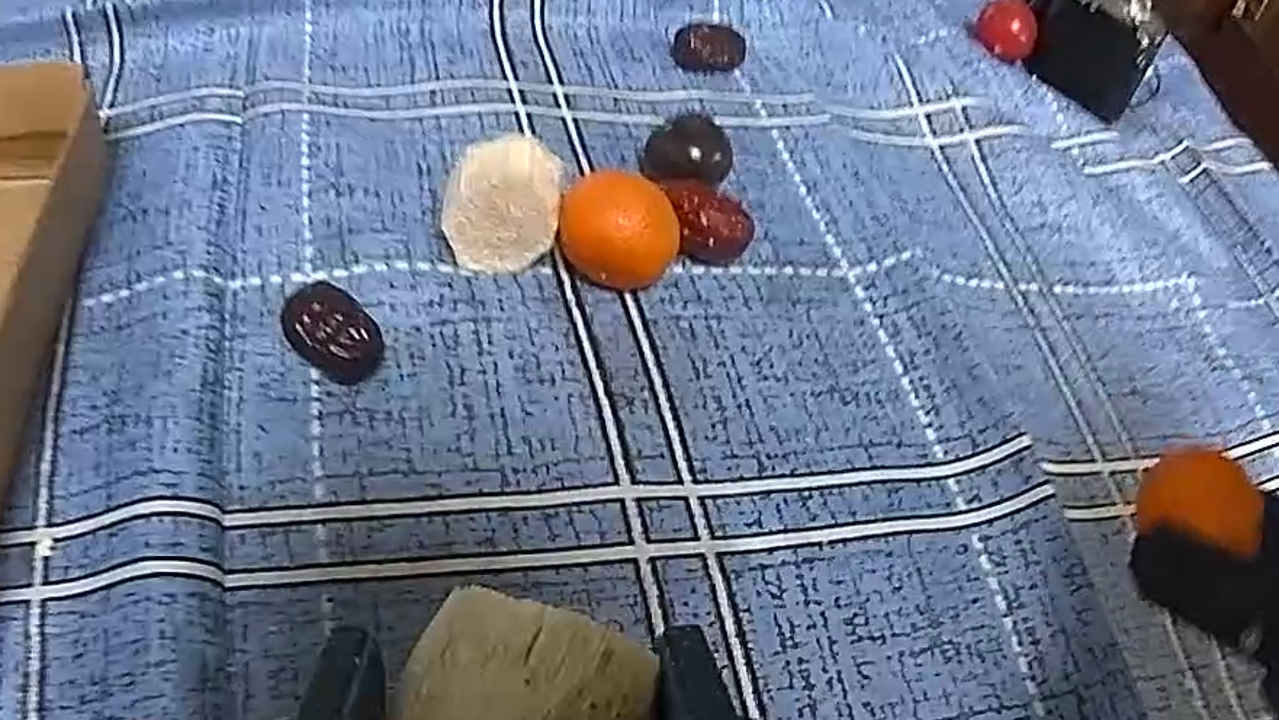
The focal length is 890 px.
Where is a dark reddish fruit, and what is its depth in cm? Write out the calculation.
Pixel: (719, 228)
Opposite edges: (699, 181), (727, 263)
Apparent size = √((727 - 699)² + (263 - 181)²) = 87 px
Actual size ≈ 2.4 cm
Depth = focal length · actual size / apparent size = 890 · 2.4 / 87 = 24.6 cm
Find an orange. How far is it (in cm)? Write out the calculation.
Pixel: (622, 235)
Opposite edges: (559, 229), (680, 229)
Apparent size = 680 - 559 = 121 px
Actual size ≈ 3.1 cm
Depth = focal length · actual size / apparent size = 890 · 3.1 / 121 = 22.8 cm
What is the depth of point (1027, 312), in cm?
25.4
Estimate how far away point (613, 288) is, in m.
0.235
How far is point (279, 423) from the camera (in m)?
0.206
